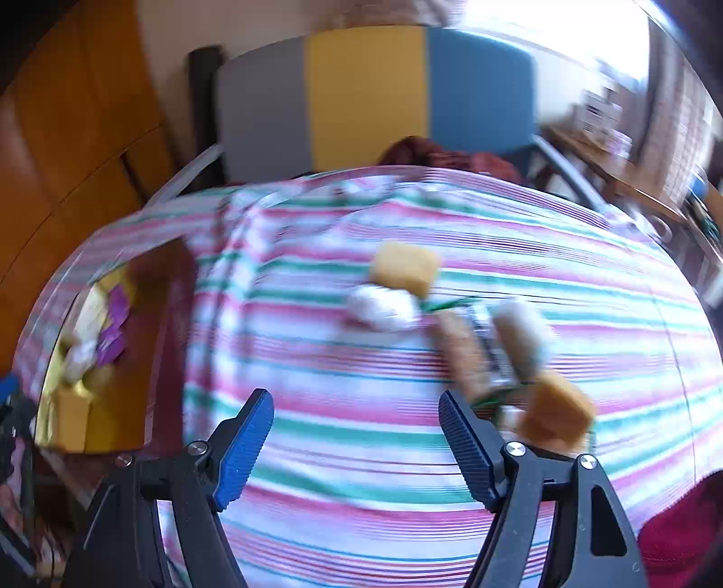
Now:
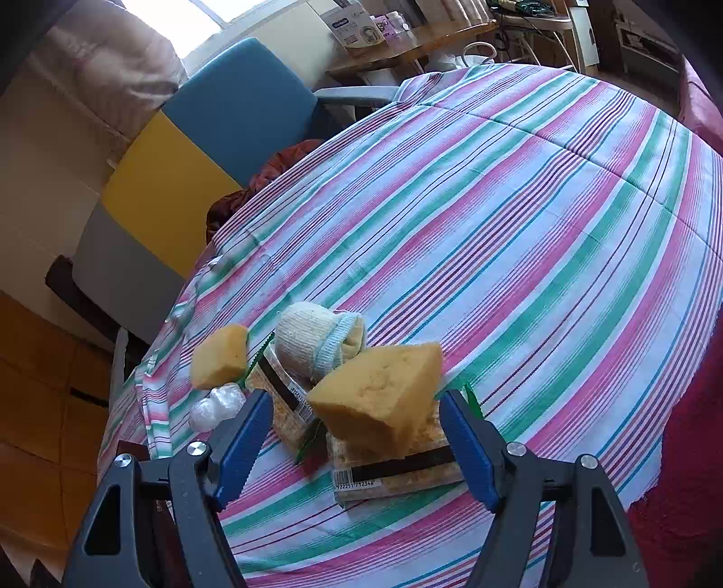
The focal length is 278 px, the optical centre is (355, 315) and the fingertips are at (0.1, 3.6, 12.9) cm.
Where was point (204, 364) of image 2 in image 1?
[399, 260]
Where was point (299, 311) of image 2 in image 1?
[532, 307]
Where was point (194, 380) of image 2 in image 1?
[381, 266]
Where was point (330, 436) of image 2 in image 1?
[510, 409]
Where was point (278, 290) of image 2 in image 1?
[480, 265]
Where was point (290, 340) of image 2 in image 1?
[523, 323]
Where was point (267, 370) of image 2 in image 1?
[472, 321]
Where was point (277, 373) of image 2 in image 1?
[484, 332]
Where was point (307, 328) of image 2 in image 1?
[537, 326]
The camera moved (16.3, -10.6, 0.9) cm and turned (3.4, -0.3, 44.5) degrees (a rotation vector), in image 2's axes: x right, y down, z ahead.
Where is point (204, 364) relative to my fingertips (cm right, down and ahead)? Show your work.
In image 1: (399, 260)
Lens distortion: too large to triangulate
Estimated depth ~ 26.4 cm
Right of the camera ~ -16.3 cm
Down from the camera ~ 5.3 cm
From the fingertips = (right, down, depth) - fingertips = (-16.3, 5.3, 26.4) - (0.1, 3.6, 12.9) = (-16.4, 1.7, 13.5) cm
Would the fingertips close on that exact spot? no
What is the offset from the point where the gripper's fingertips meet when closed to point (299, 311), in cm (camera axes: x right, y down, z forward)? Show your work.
In image 1: (532, 307)
Lens distortion: too large to triangulate
Estimated depth ~ 21.5 cm
Right of the camera = (x - centre x) * depth / focal length = (299 - 355) * 21.5 / 278 = -4.3 cm
Down from the camera = (y - centre y) * depth / focal length = (311 - 315) * 21.5 / 278 = -0.3 cm
From the fingertips = (right, down, depth) - fingertips = (-4.3, -0.3, 21.5) - (0.1, 3.6, 12.9) = (-4.4, -3.9, 8.6) cm
Would the fingertips close on that exact spot? no
